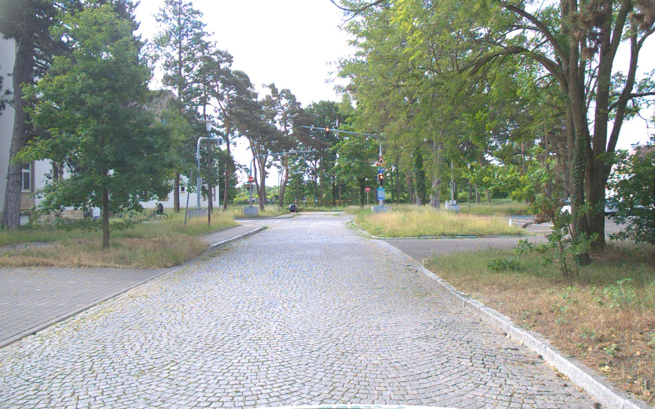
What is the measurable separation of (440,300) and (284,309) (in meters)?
2.77

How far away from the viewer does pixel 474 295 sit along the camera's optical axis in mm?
8734

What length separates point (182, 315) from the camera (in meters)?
7.70

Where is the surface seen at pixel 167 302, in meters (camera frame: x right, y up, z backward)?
(-2.65, -1.55, -8.81)

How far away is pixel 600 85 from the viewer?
10804mm

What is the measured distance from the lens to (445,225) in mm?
25520

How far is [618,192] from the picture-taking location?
34.8 ft

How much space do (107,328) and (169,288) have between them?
345cm

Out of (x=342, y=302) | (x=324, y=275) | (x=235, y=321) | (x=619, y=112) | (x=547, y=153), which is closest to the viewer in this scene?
(x=235, y=321)

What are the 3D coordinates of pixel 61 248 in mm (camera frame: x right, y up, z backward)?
(-8469, -1426, -17213)

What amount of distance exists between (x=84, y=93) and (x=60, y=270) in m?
4.98

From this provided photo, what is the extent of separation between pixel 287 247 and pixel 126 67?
7470 millimetres

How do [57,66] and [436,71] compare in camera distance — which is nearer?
[436,71]

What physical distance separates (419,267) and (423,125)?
3.30m

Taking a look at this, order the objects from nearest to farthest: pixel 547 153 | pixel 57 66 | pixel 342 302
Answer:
pixel 342 302 < pixel 547 153 < pixel 57 66

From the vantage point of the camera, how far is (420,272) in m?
12.6

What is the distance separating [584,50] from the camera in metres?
7.09

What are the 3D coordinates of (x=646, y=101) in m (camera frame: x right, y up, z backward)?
(7.80, 2.38, -13.69)

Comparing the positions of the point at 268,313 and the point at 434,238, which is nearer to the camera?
the point at 268,313

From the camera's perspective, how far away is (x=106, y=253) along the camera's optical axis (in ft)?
52.3

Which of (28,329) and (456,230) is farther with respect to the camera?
(456,230)

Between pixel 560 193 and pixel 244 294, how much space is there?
5737mm

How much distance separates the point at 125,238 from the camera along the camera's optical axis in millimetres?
18907
